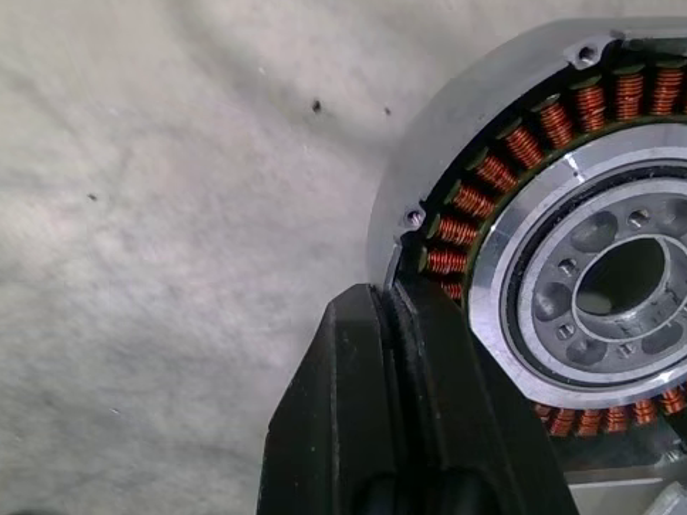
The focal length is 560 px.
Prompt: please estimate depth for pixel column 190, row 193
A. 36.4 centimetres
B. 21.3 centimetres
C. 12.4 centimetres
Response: C

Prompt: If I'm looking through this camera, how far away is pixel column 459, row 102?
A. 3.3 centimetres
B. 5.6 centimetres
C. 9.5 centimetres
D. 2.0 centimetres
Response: C

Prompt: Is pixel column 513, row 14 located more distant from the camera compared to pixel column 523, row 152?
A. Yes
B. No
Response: A

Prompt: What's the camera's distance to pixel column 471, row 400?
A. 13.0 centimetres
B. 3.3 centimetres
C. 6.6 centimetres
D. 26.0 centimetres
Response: C

